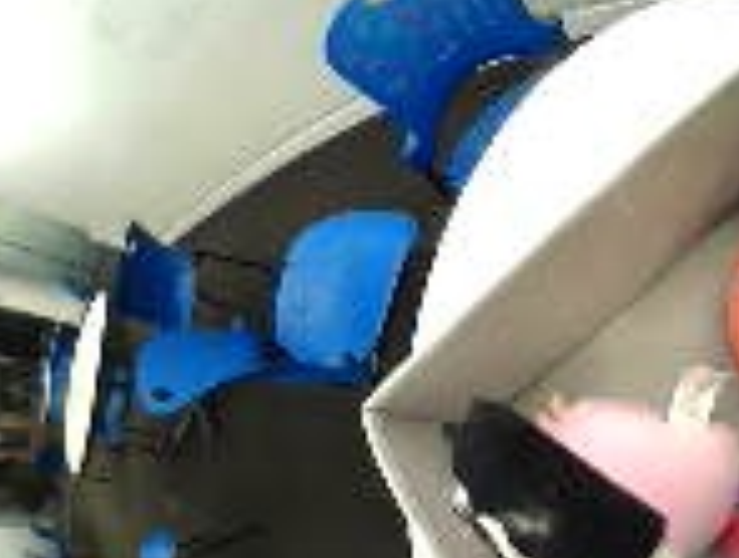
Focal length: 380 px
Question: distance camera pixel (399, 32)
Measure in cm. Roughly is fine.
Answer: 77 cm

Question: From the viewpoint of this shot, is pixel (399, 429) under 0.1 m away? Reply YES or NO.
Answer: NO

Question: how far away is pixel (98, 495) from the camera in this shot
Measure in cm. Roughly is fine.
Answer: 341 cm

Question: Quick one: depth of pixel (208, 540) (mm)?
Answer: 1776 mm

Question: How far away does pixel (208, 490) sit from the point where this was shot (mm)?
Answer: 1918 mm

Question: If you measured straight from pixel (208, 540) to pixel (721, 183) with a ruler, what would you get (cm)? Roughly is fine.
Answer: 251 cm

